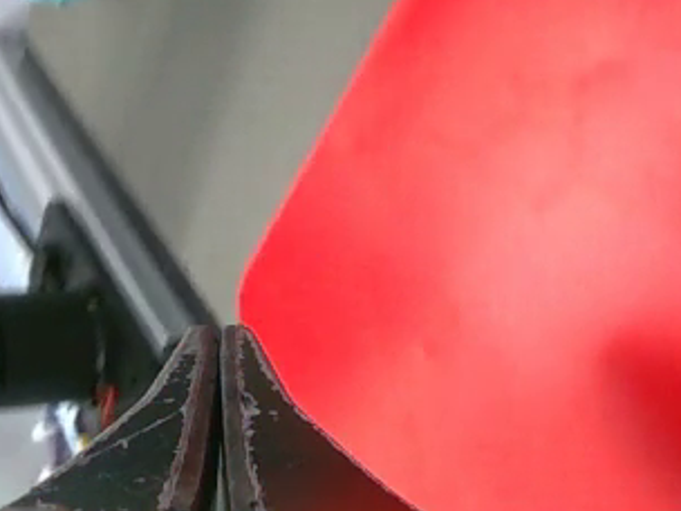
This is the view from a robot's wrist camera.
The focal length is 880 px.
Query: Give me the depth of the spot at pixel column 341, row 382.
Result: Maybe 0.211 m.
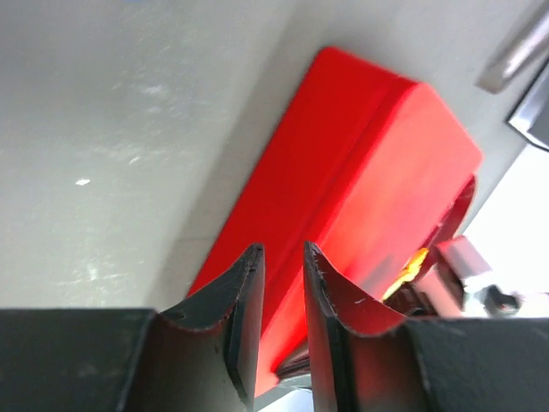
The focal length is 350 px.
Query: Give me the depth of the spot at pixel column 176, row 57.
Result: Maybe 0.162 m.
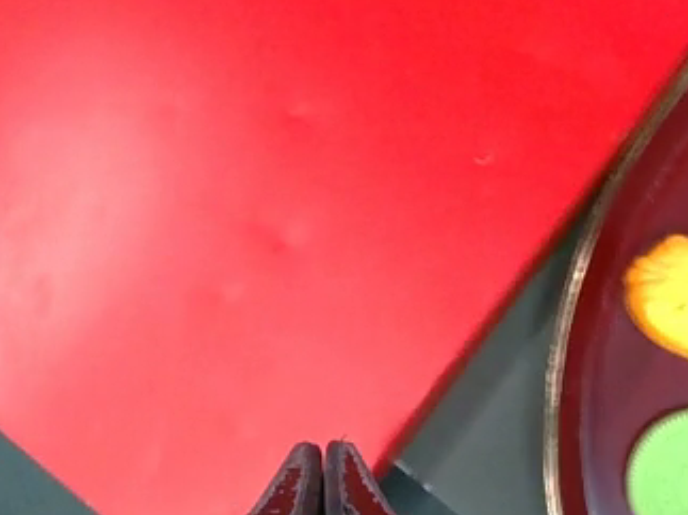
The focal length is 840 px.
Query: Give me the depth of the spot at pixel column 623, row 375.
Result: Maybe 0.241 m.
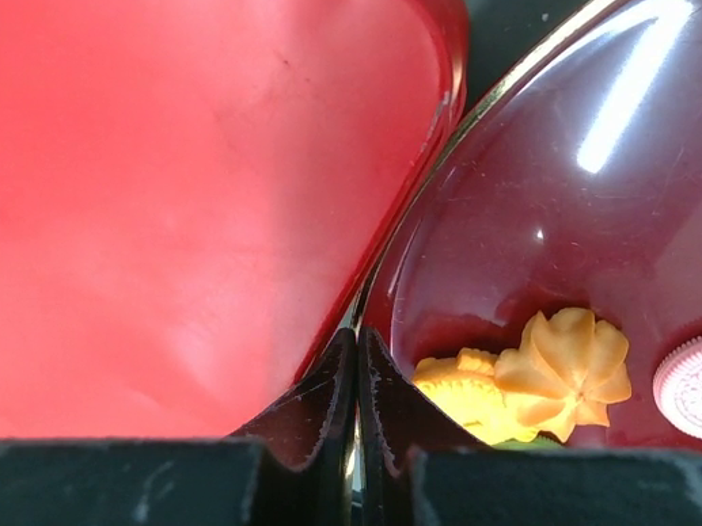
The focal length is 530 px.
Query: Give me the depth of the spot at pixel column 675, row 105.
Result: Maybe 0.123 m.
